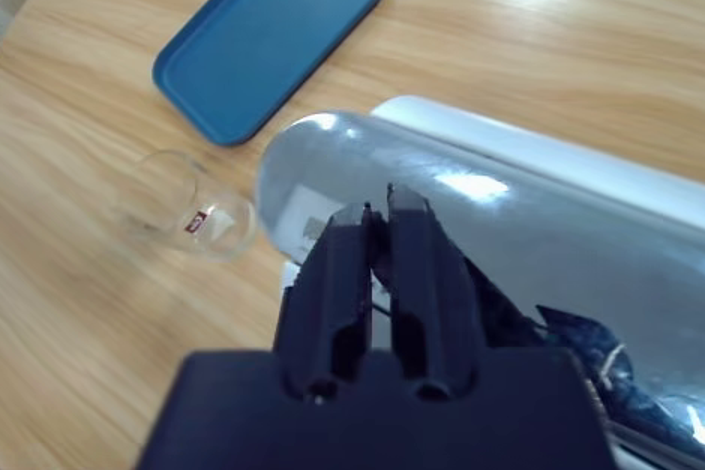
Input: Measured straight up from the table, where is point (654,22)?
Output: 0.0 inches
